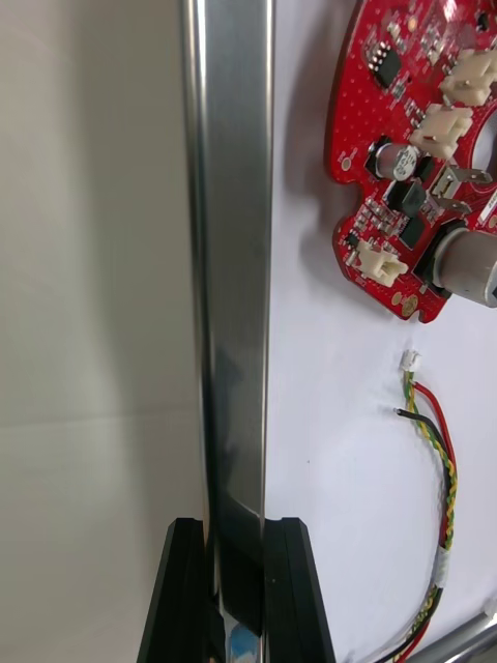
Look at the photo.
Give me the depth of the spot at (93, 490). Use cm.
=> 13.3
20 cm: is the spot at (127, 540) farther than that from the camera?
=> No.
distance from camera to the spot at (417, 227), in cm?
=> 12.3
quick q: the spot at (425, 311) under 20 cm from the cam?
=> Yes.
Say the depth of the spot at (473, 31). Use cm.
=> 10.7
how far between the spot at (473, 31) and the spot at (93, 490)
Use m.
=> 0.173
